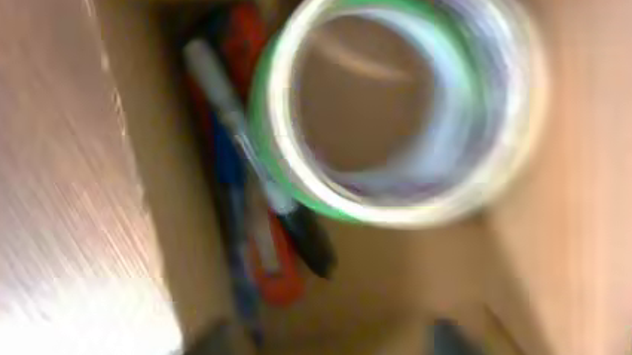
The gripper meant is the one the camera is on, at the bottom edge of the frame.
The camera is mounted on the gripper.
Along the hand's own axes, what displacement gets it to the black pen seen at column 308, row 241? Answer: Left 1.4 centimetres / down 7.1 centimetres / forward 14.0 centimetres
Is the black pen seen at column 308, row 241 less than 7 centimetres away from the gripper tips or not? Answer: No
